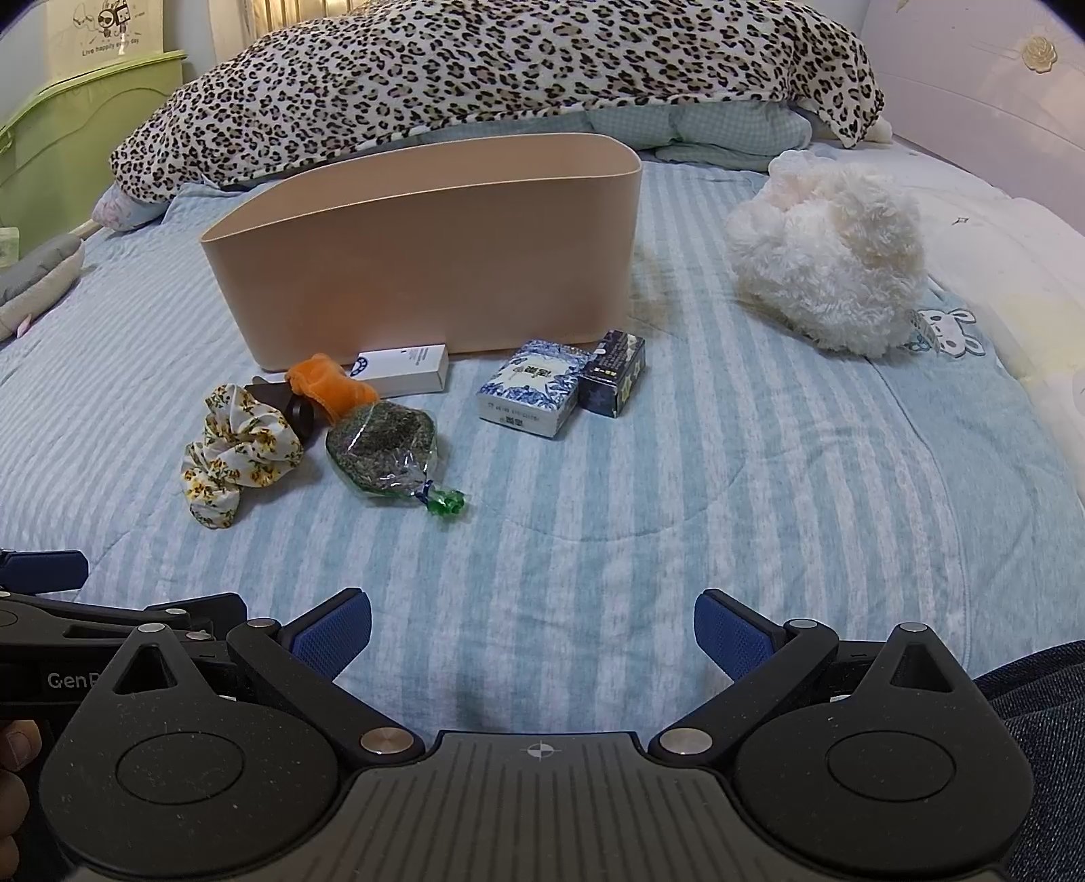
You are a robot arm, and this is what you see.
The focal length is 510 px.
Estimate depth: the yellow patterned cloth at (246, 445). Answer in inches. 9.0 inches
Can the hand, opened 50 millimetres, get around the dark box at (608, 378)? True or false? true
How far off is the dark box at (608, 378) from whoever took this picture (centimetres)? 26.5 centimetres
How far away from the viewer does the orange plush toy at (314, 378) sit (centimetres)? 25.9 centimetres
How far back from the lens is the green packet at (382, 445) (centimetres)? 24.2 centimetres
